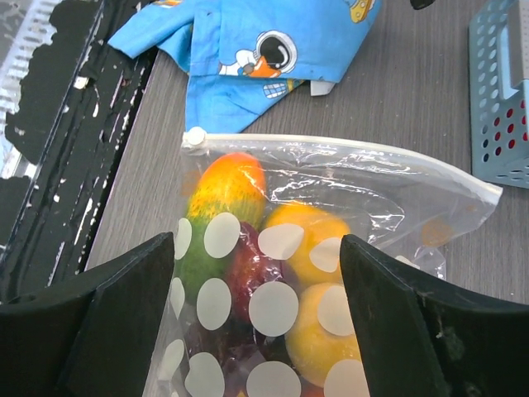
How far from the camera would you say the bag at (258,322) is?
The scene depth at the bag at (258,322) is 7.0 inches.
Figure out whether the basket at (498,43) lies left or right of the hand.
In this image, the basket at (498,43) sits on the gripper's right.
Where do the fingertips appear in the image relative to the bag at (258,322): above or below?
In the image, the fingertips are above the bag at (258,322).
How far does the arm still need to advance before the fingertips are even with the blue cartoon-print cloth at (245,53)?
The forward distance from the fingertips along the tool axis to the blue cartoon-print cloth is 8.2 inches.
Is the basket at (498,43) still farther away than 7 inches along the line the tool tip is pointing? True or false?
True
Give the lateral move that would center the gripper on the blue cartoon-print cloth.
The left-right offset of the blue cartoon-print cloth with respect to the end effector is 0.5 inches left.
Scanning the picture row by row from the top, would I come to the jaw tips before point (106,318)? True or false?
True.
